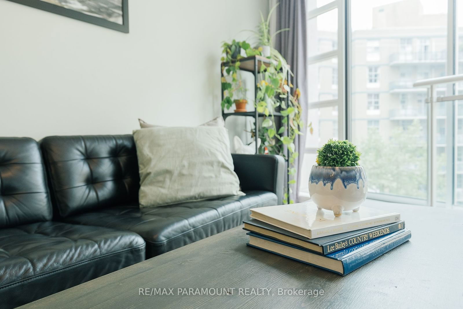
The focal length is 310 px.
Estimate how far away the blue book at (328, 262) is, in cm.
69.6
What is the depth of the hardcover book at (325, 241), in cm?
71.6
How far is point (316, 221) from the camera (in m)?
0.77
